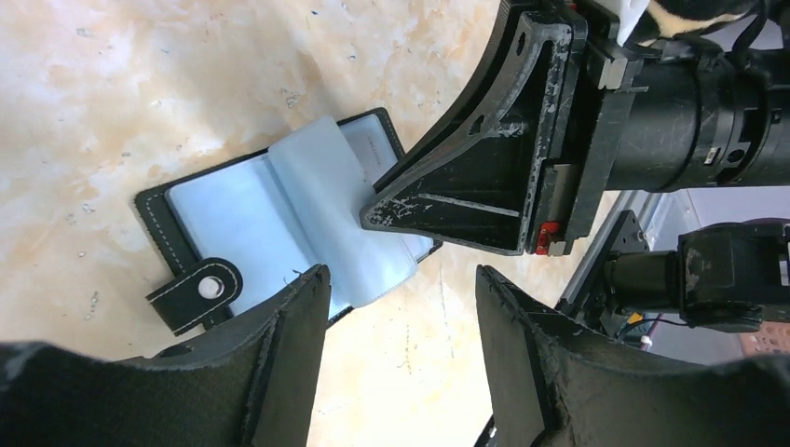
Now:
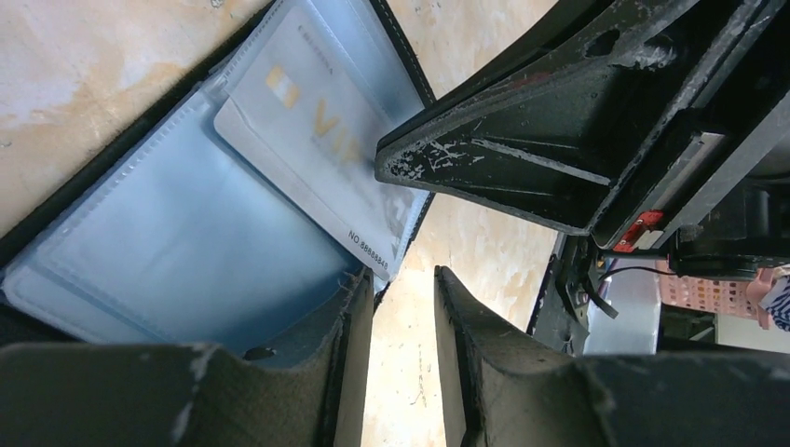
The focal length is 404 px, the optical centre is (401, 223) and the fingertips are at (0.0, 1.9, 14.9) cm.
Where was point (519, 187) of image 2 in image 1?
[464, 224]
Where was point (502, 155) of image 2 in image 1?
[443, 202]
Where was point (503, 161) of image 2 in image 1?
[446, 207]
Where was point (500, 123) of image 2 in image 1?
[435, 181]
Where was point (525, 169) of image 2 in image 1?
[462, 211]
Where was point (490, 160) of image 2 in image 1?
[437, 207]
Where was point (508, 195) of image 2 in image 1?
[456, 230]
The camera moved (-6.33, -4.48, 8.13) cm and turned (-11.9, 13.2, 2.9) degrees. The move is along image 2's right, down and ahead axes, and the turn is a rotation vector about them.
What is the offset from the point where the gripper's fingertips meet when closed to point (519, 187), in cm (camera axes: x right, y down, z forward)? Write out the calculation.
In image 1: (464, 224)
Lens distortion: small
With the camera's turn undone = (464, 224) rotated by (11.9, -13.2, -2.9) degrees = (368, 138)
Parallax in x = 368 - 519 = -151 px
Pixels from centre = 368 - 401 = -33 px
Depth = (focal length · move right - pixels from centre · move ahead) / parallax = (404 · (-6.33) - (-33) · 8.13) / (-151) = (-2557.32 - (-268.29)) / (-151) = -2289.03 / (-151) = 15.2 cm
Right of the camera = (x - centre x) · depth / focal length = (519 - 401) · 15.2 / 404 = 4.4 cm
Down from the camera = (y - centre y) · depth / focal length = (187 - 223) · 15.2 / 404 = -1.4 cm
From the fingertips = (right, down, depth) - fingertips = (4.4, -1.4, 15.2) - (0.0, 1.9, 14.9) = (4.4, -3.3, 0.3) cm
Between the fingers? no
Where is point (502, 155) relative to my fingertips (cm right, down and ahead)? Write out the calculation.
In image 1: (443, 202)
Lens distortion: small
With the camera's turn undone = (443, 202) rotated by (11.9, -13.2, -2.9) degrees = (346, 115)
Parallax in x = 346 - 502 = -156 px
Pixels from centre = 346 - 401 = -55 px
Depth = (focal length · move right - pixels from centre · move ahead) / parallax = (404 · (-6.33) - (-55) · 8.13) / (-156) = (-2557.32 - (-447.15)) / (-156) = -2110.17 / (-156) = 13.5 cm
Right of the camera = (x - centre x) · depth / focal length = (502 - 401) · 13.5 / 404 = 3.4 cm
Down from the camera = (y - centre y) · depth / focal length = (155 - 223) · 13.5 / 404 = -2.3 cm
From the fingertips = (right, down, depth) - fingertips = (3.4, -2.3, 13.5) - (0.0, 1.9, 14.9) = (3.4, -4.2, -1.4) cm
Between the fingers? no
